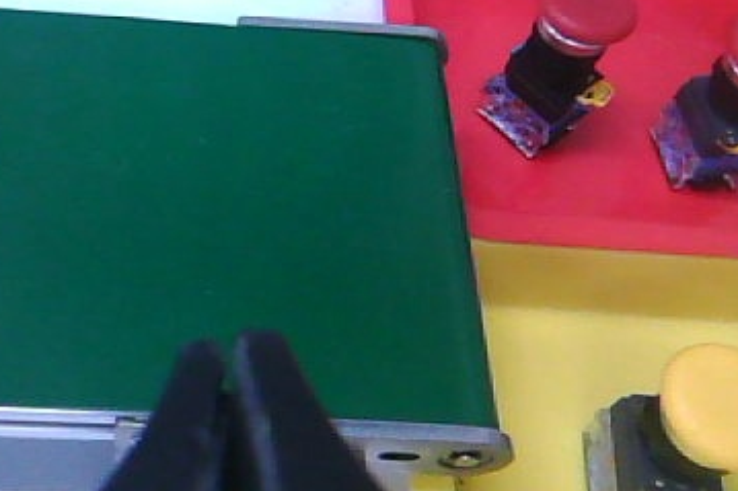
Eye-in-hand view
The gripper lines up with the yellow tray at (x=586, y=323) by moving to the right.
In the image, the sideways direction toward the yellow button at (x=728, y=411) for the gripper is right.
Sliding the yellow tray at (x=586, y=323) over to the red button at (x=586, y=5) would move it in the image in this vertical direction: up.
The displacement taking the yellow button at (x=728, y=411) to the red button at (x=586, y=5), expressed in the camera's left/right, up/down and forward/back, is 0.6 centimeters left, 12.7 centimeters up and 9.5 centimeters forward.
